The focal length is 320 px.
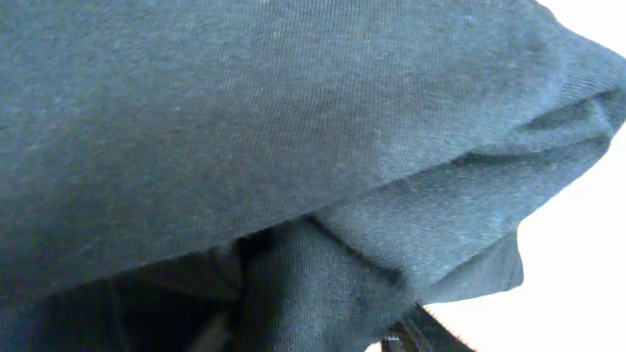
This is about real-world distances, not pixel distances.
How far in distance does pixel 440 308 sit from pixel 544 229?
12.7cm

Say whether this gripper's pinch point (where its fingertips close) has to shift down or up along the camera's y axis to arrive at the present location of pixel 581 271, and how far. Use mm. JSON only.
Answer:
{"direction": "down", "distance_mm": 43}

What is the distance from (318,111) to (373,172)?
18 mm

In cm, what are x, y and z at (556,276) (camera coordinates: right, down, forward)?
(18.3, 7.5, 23.8)

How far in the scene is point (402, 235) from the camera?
3.00 inches

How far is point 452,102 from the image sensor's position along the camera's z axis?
0.071 metres

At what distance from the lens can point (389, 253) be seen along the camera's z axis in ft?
0.246

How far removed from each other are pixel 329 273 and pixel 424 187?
32 mm

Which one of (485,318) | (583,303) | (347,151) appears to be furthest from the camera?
(583,303)

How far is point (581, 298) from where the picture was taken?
0.814 ft

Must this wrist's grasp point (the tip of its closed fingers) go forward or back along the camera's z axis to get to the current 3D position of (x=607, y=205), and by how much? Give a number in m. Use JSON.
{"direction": "forward", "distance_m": 0.201}

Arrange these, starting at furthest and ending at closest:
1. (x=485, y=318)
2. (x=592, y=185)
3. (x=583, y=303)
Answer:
(x=592, y=185) > (x=583, y=303) > (x=485, y=318)

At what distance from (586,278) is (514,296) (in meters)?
0.096

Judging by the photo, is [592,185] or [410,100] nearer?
[410,100]

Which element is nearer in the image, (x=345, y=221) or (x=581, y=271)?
(x=345, y=221)

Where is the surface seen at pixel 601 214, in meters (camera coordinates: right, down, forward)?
(0.262, 0.034, 0.287)

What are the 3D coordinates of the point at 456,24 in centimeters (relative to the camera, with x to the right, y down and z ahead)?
(3.4, -3.7, 7.6)

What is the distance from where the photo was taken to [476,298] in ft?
0.645

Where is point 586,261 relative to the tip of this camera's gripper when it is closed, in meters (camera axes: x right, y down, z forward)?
(0.227, 0.037, 0.166)

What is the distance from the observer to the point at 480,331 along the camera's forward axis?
193 millimetres

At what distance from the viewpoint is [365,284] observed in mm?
77

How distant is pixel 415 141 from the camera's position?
69 millimetres

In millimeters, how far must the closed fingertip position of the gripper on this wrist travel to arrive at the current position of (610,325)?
307

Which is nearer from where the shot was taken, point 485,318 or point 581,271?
point 485,318

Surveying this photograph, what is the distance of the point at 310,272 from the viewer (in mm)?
75
